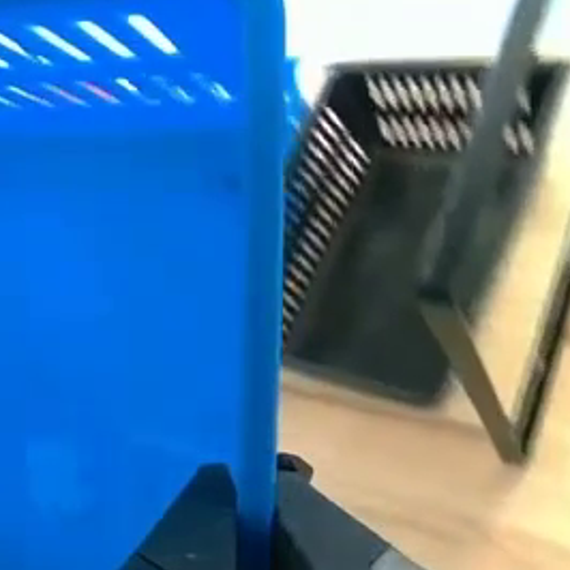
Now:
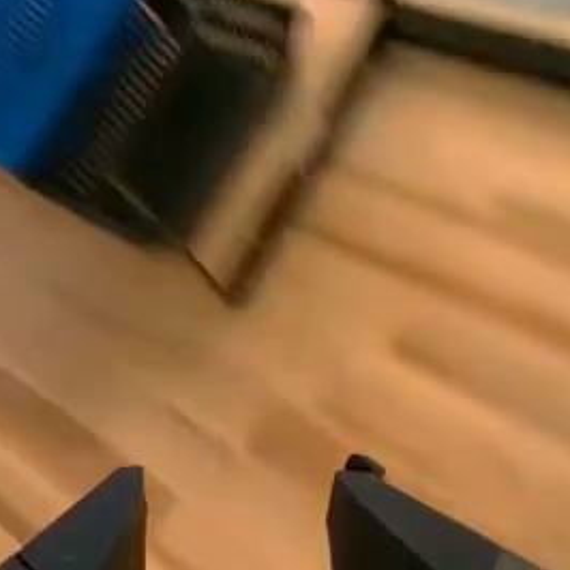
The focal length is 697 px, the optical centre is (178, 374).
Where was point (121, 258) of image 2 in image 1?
[327, 423]
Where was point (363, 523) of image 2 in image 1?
on the gripper
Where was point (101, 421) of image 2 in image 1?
out of view
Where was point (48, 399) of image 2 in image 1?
out of view
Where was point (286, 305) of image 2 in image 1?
out of view
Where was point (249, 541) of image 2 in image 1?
out of view
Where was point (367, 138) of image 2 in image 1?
out of view
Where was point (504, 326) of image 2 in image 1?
out of view
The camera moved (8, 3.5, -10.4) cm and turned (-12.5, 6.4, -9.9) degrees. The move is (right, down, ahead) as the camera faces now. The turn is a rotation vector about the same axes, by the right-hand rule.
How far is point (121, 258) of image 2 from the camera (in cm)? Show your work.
Same point in image 1: (327, 423)
Lens distortion: small
Without the rotation = (327, 423) rotated by (12.5, -6.4, 9.9) degrees = (250, 289)
Disparity in x = 250 − 121 = 129 px
Pixels from centre = 250 − 178 = 72 px
Depth = (focal length × move right − pixels from centre × move ahead) / disparity = (697 × 8 − 72 × (-10.4)) / 129 = (5576 − (-748.8)) / 129 = 6324.8 / 129 = 49.0 cm
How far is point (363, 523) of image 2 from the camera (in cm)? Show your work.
Same point in image 1: it moves with the camera, so can't triangulate
Estimated depth ≈ 8.9 cm
